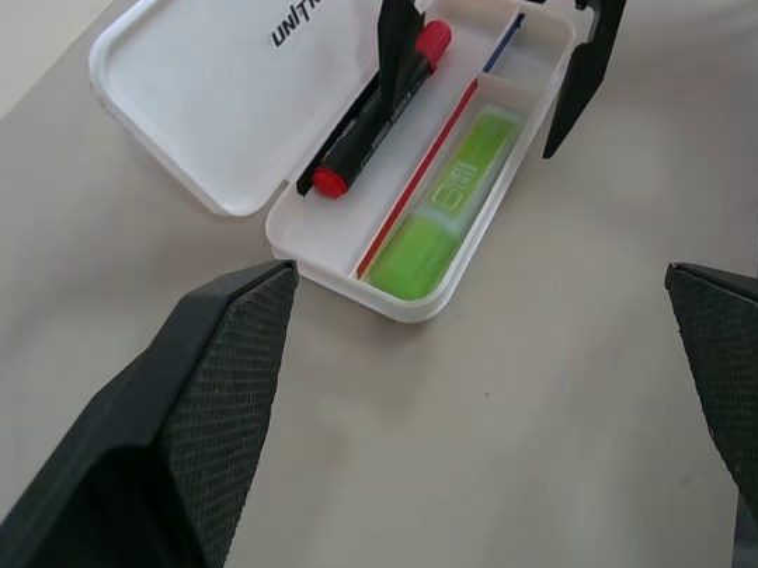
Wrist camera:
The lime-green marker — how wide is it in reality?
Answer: Approx. 28 millimeters.
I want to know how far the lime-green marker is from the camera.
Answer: Approx. 260 millimeters.
